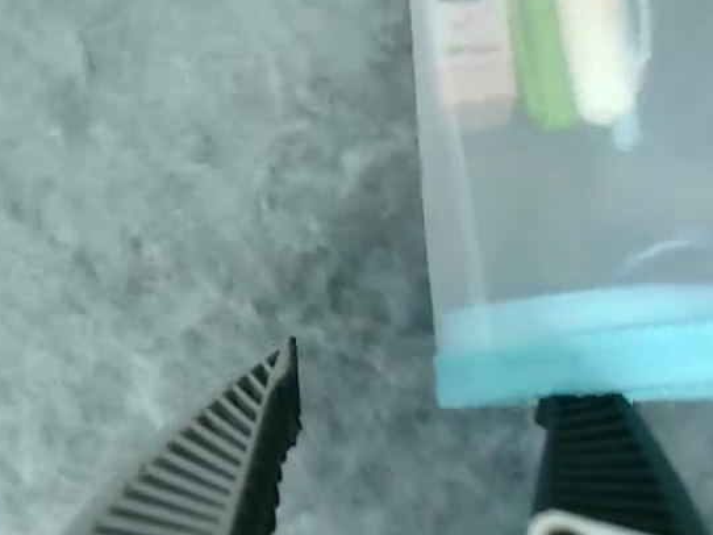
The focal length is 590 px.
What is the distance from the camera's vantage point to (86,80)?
0.177 m

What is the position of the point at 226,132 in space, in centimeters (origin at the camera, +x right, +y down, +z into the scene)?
(-3.5, -3.6, 16.1)

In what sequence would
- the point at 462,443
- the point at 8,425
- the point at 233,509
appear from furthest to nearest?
the point at 8,425 > the point at 462,443 > the point at 233,509

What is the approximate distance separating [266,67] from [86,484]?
0.120m

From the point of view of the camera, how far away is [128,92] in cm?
17.2

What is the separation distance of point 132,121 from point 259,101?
3.9 cm

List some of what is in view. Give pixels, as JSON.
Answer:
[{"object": "pouch", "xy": [570, 258]}]

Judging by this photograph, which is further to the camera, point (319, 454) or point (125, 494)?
point (319, 454)

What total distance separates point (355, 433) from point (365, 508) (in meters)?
0.017

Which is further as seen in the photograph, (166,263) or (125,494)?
(166,263)

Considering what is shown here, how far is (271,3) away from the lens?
164 mm

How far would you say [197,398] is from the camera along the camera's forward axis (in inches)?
5.94

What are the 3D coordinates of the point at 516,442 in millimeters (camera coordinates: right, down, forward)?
(35, 39, 130)

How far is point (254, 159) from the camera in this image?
0.158m

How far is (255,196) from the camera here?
0.511ft

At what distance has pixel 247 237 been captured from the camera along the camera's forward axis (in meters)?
0.154

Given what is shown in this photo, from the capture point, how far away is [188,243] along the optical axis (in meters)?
0.159
